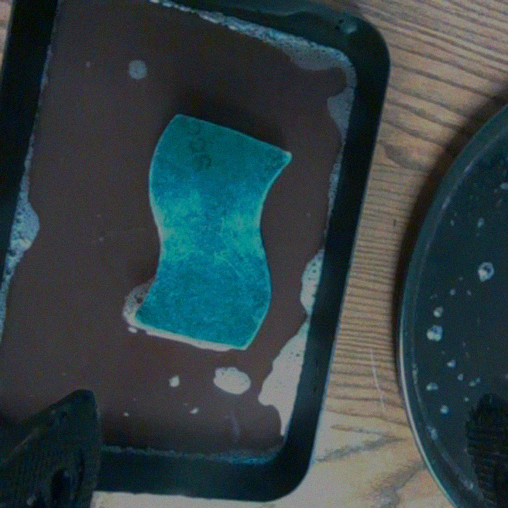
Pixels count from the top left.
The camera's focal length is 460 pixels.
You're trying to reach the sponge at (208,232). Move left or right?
left
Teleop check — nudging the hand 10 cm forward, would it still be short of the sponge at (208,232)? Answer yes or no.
yes
